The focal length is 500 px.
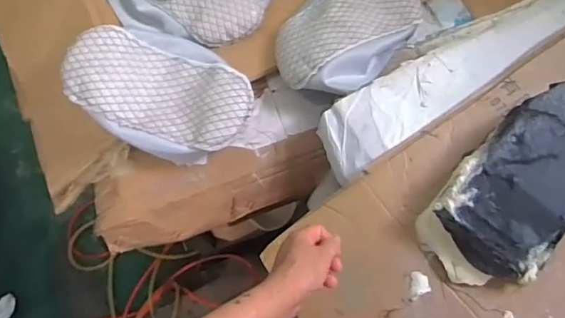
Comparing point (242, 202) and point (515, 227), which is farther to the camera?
point (242, 202)

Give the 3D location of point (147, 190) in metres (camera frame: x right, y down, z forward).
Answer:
(-0.222, 0.047, 0.882)

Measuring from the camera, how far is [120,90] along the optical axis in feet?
2.77

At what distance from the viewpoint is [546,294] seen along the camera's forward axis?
0.63 meters

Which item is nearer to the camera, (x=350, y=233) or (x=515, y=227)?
(x=515, y=227)

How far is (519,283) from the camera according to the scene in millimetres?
632

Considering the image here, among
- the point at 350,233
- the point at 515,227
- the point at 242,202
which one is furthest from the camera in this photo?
the point at 242,202

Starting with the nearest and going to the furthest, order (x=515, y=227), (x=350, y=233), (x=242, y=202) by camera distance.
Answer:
(x=515, y=227) < (x=350, y=233) < (x=242, y=202)

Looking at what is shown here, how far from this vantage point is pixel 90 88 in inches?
32.71

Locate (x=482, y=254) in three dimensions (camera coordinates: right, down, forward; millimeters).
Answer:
(255, 119, 621)

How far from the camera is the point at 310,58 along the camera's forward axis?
817 millimetres

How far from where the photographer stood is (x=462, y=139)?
719 millimetres

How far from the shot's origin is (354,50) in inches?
32.06

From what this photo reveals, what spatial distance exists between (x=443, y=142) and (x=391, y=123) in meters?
0.09

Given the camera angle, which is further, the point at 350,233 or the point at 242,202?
the point at 242,202

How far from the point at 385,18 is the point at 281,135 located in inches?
10.88

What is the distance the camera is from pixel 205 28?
0.90 m

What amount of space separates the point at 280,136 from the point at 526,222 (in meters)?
0.43

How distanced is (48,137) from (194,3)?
38.0 centimetres

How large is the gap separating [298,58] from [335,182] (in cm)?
21.6

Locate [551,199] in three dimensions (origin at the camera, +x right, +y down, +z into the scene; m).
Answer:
(0.342, 0.051, 0.606)

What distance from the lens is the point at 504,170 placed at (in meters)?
0.62

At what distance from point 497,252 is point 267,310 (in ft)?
0.98
